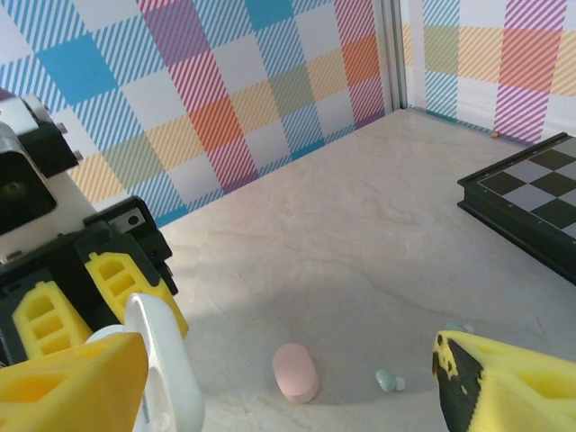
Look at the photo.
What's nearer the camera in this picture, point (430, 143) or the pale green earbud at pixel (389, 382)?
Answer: pale green earbud at pixel (389, 382)
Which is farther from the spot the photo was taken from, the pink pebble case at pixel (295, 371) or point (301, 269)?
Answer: point (301, 269)
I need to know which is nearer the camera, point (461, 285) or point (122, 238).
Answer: point (122, 238)
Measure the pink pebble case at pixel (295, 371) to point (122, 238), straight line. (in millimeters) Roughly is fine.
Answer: 246
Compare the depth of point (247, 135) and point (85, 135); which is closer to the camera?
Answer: point (85, 135)
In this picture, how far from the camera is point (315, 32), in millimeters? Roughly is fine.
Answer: 702
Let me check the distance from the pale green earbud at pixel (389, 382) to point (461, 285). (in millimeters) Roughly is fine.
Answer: 150
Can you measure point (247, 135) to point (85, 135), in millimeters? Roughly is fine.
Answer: 304
